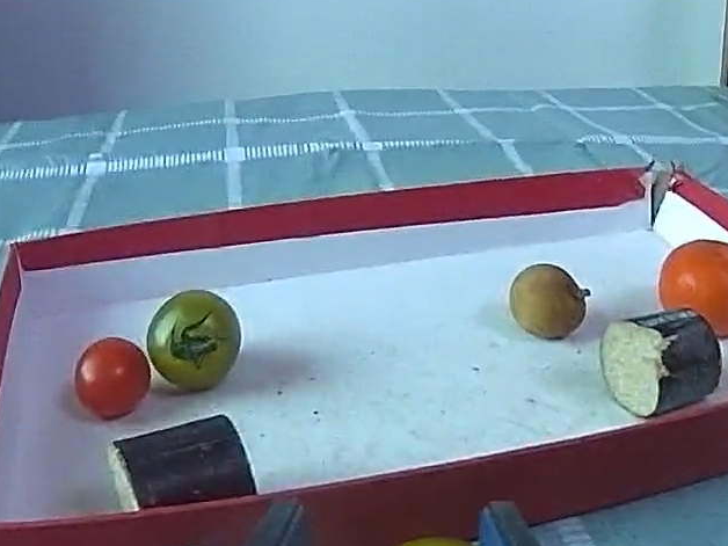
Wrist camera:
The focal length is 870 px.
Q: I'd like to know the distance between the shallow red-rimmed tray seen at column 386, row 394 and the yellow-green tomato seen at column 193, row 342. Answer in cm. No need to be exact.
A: 7 centimetres
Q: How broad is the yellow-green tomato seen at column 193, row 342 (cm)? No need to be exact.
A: 3 centimetres
